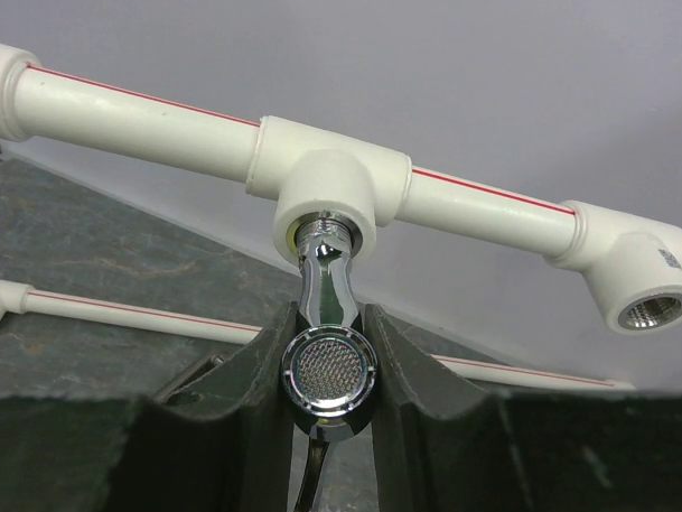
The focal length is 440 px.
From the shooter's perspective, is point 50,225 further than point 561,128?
Yes

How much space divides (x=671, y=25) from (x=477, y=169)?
0.224m

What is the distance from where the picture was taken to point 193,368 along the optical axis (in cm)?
49.5

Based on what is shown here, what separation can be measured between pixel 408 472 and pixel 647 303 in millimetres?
185

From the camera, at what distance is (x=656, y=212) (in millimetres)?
522

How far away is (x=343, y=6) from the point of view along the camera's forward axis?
467mm

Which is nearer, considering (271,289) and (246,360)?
(246,360)

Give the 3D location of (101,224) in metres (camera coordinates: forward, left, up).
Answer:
(0.631, 0.349, 0.046)

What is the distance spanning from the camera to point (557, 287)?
2.022ft

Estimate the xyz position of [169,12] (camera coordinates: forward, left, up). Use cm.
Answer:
(51.3, 20.4, 29.0)

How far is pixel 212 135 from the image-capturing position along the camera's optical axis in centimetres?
16.6

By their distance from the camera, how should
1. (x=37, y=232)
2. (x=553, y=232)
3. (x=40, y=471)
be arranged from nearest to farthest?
1. (x=40, y=471)
2. (x=553, y=232)
3. (x=37, y=232)

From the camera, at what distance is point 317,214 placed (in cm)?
15.7

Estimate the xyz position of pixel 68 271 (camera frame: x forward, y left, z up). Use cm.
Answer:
(55.6, 35.0, -2.0)

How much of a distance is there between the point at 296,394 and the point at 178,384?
1.367 feet

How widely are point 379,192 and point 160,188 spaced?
1.925 ft

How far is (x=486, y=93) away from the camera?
486mm

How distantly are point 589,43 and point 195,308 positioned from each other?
1.786 feet

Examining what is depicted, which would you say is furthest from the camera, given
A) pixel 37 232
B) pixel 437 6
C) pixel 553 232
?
pixel 37 232

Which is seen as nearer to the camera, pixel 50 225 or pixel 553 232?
pixel 553 232

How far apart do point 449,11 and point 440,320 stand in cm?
43.4

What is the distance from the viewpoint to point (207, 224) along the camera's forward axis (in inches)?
26.96

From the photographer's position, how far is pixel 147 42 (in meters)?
0.539
